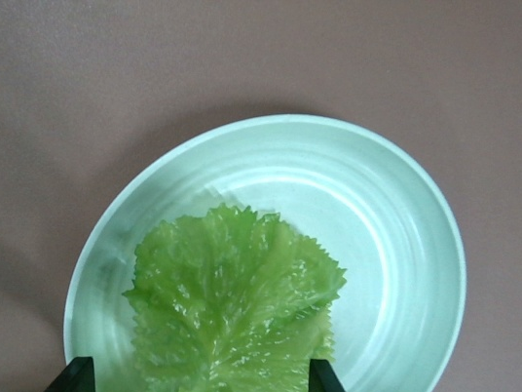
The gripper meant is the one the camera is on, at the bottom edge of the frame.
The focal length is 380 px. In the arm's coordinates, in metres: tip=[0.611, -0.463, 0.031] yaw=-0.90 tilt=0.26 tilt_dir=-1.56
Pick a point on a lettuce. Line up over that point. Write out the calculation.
Lettuce: at (227, 318)
Where the gripper would land: (201, 381)
Error right in the image ≈ 0.011 m
Error up in the image ≈ 0.030 m
Image right, in the arm's axes = (cos(yaw), sin(yaw)) = (cos(-0.90), sin(-0.90)) = (0.622, -0.783)
Image up, in the arm's axes = (-sin(yaw), cos(yaw)) = (0.783, 0.622)
Move = error right × image right + error up × image up = 0.011 × (0.622, -0.783) + 0.030 × (0.783, 0.622) = (0.030, 0.010) m
Goal = tip + move = (0.611, -0.463) + (0.030, 0.010) = (0.641, -0.453) m
Distance to move = √(0.030² + 0.010²) = 0.032 m
Already lined up (within 0.02 m)? 0.032 ≥ 0.02, so no
